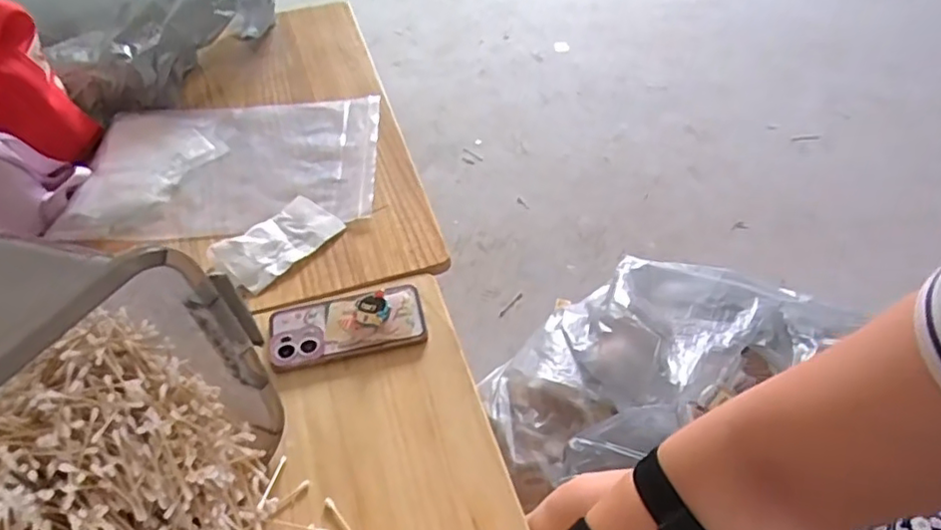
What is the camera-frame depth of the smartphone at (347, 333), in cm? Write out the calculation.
Edges: (267, 344), (422, 310)
Real size parallel to the image plane ≈ 17.0 cm
Apparent size = √((422 - 267)² + (344 - 310)²) = 159 px
Focal length ≈ 630 px
Distance = focal length · real size / apparent size = 630 · 17.0 / 159 = 67.4 cm
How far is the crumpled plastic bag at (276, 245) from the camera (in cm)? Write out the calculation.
Edges: (232, 283), (328, 212)
Real size parallel to the image plane ≈ 14.7 cm
Apparent size = √((328 - 232)² + (283 - 212)²) = 119 px
Distance = focal length · real size / apparent size = 630 · 14.7 / 119 = 77.8 cm
